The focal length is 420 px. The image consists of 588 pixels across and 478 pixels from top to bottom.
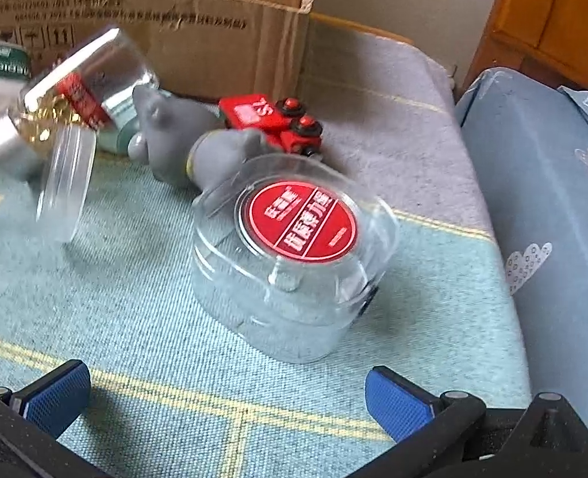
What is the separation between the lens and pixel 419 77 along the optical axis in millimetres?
404

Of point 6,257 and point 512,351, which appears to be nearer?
point 6,257

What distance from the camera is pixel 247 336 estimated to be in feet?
0.55

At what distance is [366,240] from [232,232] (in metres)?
0.05

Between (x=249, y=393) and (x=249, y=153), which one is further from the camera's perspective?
(x=249, y=153)

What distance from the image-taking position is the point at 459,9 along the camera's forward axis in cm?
98.5

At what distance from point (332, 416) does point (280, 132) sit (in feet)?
0.50

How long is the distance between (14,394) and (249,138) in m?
0.14

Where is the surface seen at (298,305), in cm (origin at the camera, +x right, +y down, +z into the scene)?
(0.2, 2.3, 14.8)

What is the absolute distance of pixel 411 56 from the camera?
0.44m

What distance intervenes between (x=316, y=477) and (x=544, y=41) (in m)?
1.07

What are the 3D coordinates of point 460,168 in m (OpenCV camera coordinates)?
(0.122, -0.052, 0.295)

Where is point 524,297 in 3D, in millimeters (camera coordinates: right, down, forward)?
(350, 80, 574)

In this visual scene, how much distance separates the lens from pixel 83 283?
0.17 meters

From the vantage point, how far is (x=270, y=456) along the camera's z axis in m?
0.14

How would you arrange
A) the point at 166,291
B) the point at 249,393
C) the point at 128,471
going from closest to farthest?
1. the point at 128,471
2. the point at 249,393
3. the point at 166,291

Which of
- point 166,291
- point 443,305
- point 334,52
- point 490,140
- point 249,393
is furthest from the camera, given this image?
point 490,140

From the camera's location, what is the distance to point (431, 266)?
0.729ft

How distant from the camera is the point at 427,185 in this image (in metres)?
0.27

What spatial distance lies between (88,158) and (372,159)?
0.18 metres

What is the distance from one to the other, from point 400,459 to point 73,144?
0.16 metres

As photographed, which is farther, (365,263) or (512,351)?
(512,351)

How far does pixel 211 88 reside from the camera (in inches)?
10.74
